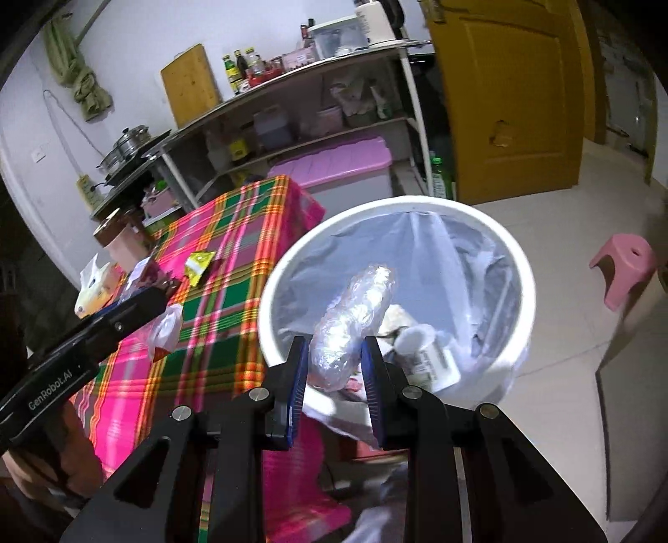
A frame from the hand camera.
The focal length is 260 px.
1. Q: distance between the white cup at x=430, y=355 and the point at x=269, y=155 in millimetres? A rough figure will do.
1179
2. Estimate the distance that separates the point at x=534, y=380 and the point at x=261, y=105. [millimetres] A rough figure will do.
1536
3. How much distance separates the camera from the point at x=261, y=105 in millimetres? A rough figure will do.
1018
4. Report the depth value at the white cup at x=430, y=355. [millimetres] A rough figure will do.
236
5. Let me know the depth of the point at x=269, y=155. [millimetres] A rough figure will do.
1111
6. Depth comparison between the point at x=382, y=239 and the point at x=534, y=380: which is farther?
point at x=534, y=380
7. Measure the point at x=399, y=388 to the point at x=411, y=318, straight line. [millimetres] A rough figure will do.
214
